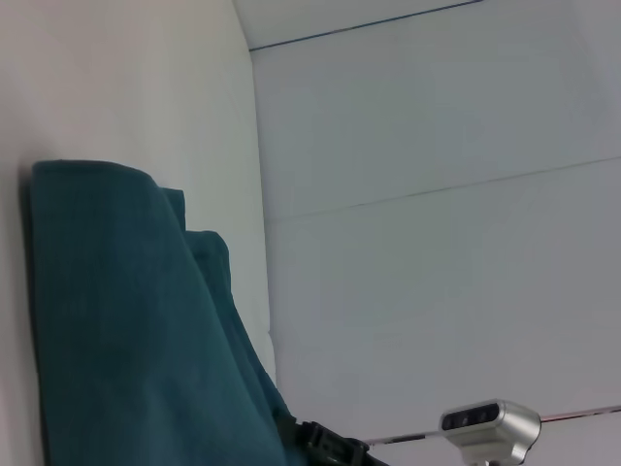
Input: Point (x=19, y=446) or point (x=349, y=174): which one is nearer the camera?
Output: Point (x=19, y=446).
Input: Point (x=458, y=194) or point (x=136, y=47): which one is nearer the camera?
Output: Point (x=136, y=47).
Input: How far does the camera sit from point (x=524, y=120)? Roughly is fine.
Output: 97 cm.
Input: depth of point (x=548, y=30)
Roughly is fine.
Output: 104 cm.
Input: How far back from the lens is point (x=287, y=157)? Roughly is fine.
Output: 105 cm.
